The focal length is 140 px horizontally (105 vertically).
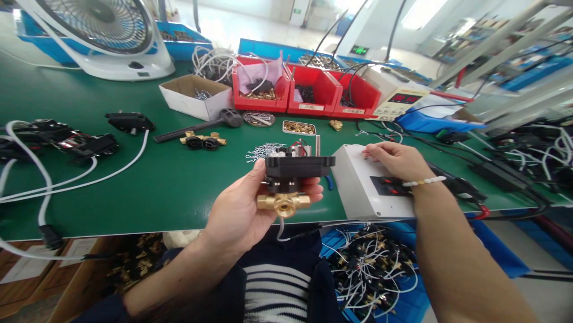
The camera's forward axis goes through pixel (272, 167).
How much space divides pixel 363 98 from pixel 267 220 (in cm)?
63.6

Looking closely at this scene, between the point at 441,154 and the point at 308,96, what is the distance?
1.806 feet

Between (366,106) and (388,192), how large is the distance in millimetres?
445

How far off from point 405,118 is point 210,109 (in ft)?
2.23

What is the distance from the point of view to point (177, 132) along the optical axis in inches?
12.99

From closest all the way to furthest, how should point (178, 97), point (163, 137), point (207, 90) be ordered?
point (163, 137), point (178, 97), point (207, 90)

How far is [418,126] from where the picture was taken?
522mm

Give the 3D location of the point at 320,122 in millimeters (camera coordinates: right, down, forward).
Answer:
(167, -208, 495)

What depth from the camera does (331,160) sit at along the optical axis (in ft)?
0.35

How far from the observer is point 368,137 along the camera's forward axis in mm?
477

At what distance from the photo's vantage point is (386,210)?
0.23 meters

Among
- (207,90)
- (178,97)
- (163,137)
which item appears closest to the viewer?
(163,137)

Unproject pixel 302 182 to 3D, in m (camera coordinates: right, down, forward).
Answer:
(0.029, 0.019, 0.135)

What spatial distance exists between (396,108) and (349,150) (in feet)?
1.31

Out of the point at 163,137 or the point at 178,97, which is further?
the point at 178,97

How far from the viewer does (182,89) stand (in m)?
0.40

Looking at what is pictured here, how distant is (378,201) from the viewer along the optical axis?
23.6 cm

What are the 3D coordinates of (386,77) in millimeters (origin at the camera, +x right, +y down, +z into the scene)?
(379, -394, 469)

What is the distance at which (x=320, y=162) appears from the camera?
0.346ft

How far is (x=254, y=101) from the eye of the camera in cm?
41.2

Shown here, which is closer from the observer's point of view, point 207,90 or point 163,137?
point 163,137

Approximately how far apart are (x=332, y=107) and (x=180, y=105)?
44.7 centimetres
